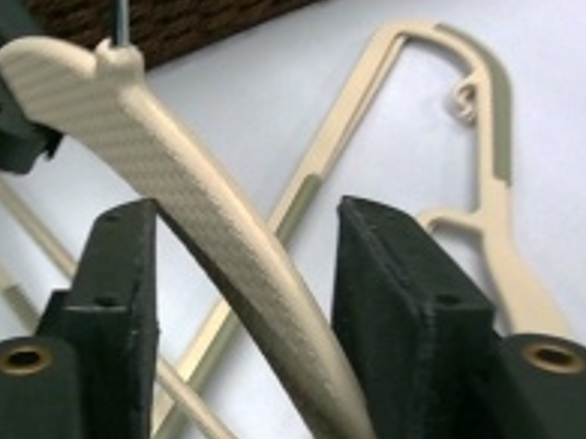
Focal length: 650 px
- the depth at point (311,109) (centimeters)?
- 34.1 centimetres.
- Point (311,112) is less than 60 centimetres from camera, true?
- Yes.
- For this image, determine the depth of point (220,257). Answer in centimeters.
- 11.7 centimetres.
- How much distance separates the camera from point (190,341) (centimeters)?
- 24.7 centimetres.
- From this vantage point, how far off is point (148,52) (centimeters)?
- 35.9 centimetres.
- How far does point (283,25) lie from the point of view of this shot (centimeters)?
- 39.3 centimetres.
